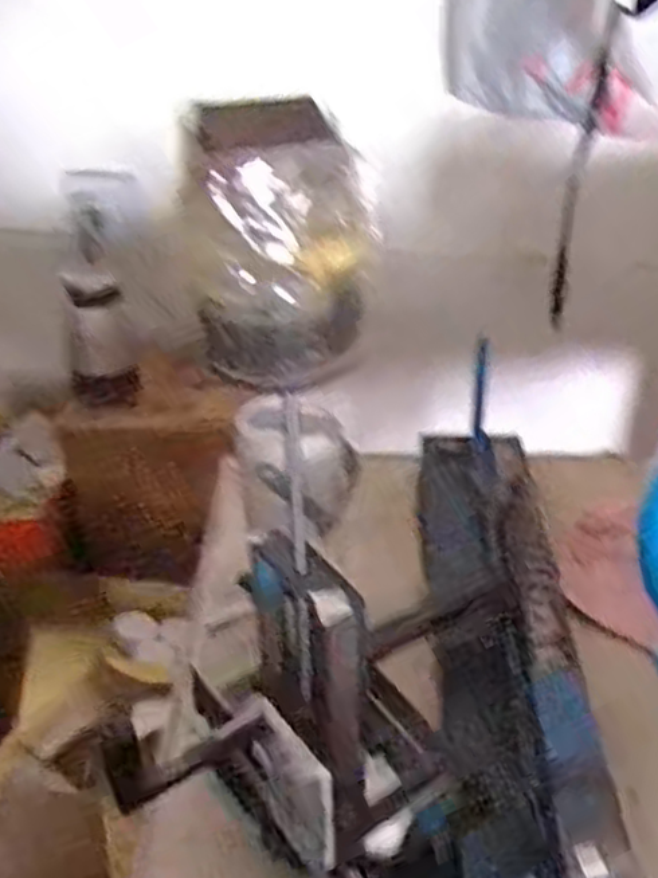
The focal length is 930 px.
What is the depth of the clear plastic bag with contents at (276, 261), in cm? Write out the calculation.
Endpoints: (279, 96), (279, 390)
Physical size: about 9.7 cm
Size in pixels = 390 - 96 = 294 px
Depth = focal length * physical size / size in pixels = 930 * 9.7 / 294 = 30.7 cm
